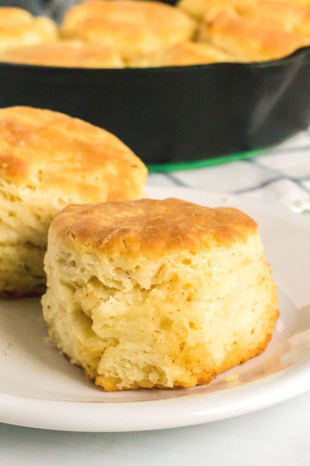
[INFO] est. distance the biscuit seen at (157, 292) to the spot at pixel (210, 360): 0.026 metres.
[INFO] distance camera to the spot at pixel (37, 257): 0.356 metres.
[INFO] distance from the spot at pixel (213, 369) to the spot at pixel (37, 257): 0.086 metres.
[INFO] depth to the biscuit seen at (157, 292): 0.294 metres.
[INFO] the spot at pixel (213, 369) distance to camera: 0.300 metres.
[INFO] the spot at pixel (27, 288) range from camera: 0.360 metres.
